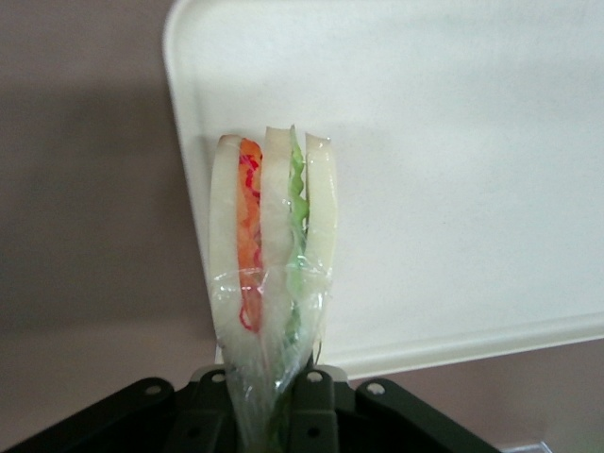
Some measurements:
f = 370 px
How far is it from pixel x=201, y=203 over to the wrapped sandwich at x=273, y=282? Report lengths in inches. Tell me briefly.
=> The wrapped sandwich at x=273, y=282 lies at a distance from pixel x=201, y=203 of about 4.5in.
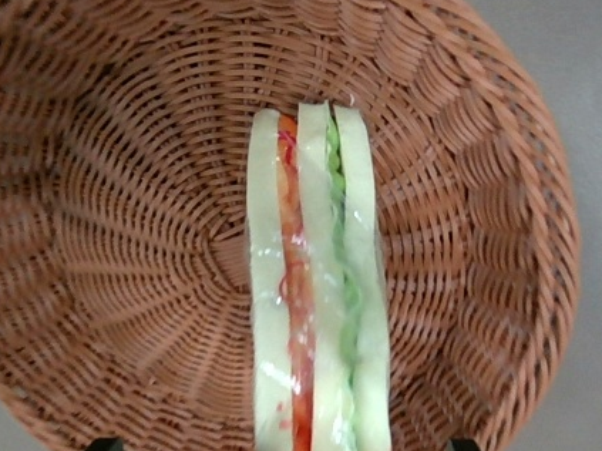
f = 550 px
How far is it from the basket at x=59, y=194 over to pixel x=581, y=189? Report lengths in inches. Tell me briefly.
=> Pixel x=581, y=189 lies at a distance from the basket at x=59, y=194 of about 10.2in.
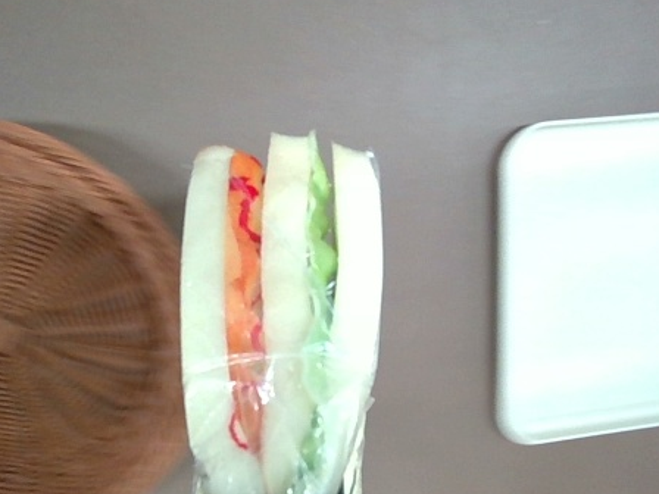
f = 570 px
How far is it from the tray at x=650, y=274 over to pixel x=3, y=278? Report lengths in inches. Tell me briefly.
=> Pixel x=3, y=278 lies at a distance from the tray at x=650, y=274 of about 19.4in.
